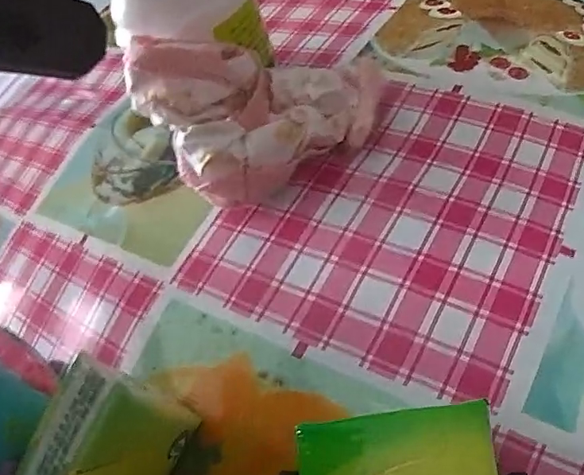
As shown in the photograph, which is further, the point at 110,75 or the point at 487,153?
the point at 110,75

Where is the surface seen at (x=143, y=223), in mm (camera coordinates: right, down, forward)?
(-64, -8, 205)

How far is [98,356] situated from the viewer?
17.3cm

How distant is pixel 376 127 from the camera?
0.196 meters

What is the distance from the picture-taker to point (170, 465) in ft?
0.434

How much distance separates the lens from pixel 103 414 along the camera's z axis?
10.4 centimetres

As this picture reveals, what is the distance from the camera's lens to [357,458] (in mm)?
101

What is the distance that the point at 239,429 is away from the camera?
0.139 m

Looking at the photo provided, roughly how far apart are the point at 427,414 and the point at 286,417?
0.162 ft

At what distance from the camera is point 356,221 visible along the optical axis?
0.170 m

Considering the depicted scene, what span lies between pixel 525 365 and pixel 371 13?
208 mm

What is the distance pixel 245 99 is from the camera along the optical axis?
0.176 m

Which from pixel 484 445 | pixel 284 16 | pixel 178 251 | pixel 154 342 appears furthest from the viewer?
pixel 284 16

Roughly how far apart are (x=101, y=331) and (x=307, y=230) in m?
0.089

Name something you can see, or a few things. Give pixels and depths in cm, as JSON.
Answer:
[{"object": "checked tablecloth", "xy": [430, 240], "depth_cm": 15.7}]

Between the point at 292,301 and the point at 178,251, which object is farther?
the point at 178,251

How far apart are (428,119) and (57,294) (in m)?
0.173

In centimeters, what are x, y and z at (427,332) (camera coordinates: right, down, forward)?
(4.0, 2.8, 13.9)
